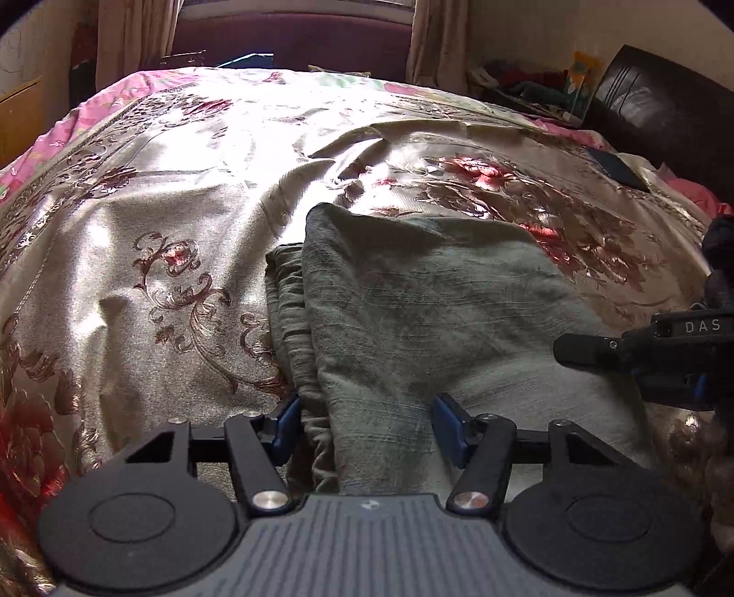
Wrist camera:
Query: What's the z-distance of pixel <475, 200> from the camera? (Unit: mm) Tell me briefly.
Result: The camera sees pixel <475, 200> at a depth of 347 millimetres.
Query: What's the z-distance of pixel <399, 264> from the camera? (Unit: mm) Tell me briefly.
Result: The camera sees pixel <399, 264> at a depth of 194 millimetres.
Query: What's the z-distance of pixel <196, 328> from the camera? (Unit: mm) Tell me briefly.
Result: The camera sees pixel <196, 328> at a depth of 171 millimetres.
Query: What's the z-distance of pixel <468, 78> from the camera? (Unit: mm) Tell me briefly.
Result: The camera sees pixel <468, 78> at a depth of 1556 millimetres.
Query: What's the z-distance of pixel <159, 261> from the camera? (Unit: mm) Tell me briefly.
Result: The camera sees pixel <159, 261> at a depth of 199 millimetres.
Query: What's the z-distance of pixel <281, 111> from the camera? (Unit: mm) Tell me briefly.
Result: The camera sees pixel <281, 111> at a depth of 471 millimetres.
